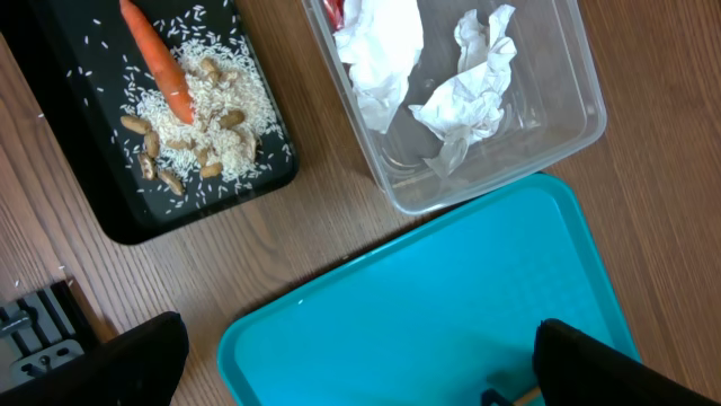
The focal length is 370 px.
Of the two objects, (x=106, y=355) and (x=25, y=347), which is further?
(x=25, y=347)

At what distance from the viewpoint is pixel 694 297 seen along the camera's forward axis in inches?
17.02

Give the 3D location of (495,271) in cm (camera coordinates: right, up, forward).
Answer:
(14.6, -7.3, 40.2)

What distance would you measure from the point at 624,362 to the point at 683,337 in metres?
0.52

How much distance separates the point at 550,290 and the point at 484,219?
0.380ft

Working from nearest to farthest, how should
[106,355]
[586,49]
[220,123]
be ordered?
[106,355]
[586,49]
[220,123]

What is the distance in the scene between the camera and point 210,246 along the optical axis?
1.209 ft

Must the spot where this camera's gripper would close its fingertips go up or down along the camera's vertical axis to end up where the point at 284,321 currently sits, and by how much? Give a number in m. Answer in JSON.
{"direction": "down", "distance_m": 0.090}

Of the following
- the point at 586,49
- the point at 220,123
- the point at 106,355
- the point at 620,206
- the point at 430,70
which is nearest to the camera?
the point at 106,355

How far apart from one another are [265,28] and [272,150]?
0.12 meters

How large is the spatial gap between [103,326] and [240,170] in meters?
0.21

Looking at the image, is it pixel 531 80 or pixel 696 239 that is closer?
pixel 531 80

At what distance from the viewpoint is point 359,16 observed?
30.0 centimetres

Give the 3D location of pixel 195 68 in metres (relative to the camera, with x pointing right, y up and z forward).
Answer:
(-0.154, 0.125, 0.334)

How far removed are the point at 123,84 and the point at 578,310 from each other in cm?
53.4

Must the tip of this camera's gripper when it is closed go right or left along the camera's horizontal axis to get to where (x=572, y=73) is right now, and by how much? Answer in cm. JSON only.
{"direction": "right", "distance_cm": 17.2}

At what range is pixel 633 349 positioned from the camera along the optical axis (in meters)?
0.42

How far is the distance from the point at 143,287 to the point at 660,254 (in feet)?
1.88

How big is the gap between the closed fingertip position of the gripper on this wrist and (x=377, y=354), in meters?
0.33

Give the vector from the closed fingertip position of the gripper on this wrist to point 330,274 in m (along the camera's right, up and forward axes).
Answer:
(-0.032, -0.038, 0.280)

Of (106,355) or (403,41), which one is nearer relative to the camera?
(106,355)

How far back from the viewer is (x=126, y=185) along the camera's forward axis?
1.149 feet

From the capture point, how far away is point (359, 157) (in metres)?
0.37

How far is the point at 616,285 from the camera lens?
421mm

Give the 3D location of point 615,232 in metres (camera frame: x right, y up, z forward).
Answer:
(0.288, -0.032, 0.413)

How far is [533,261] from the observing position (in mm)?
405

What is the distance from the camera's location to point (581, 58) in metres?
0.28
